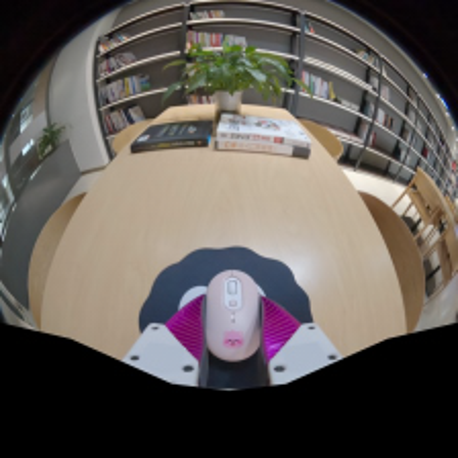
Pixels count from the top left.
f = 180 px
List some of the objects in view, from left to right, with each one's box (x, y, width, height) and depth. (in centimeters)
1. wooden chair: [112, 119, 39, 36], 66.5 cm
2. white book: [129, 106, 16, 17], 154.7 cm
3. black book: [131, 121, 82, 32], 46.7 cm
4. white book: [215, 137, 96, 20], 43.8 cm
5. white book: [217, 112, 94, 35], 44.4 cm
6. wooden chair: [301, 119, 43, 43], 72.4 cm

